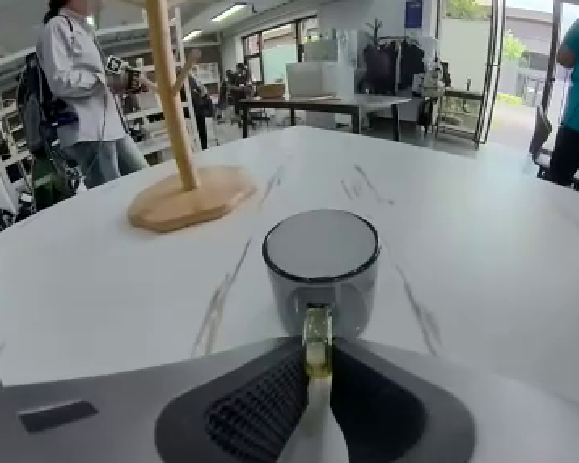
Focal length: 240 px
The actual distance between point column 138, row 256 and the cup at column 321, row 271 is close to 19 centimetres.
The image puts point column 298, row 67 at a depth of 152 centimetres.
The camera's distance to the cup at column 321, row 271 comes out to 11 centimetres.
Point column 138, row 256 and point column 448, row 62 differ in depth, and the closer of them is point column 138, row 256.
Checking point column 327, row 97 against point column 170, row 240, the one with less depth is point column 170, row 240.
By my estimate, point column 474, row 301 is 13 centimetres from the camera.
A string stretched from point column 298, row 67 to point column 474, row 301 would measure 184 centimetres.
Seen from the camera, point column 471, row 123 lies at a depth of 294 centimetres.
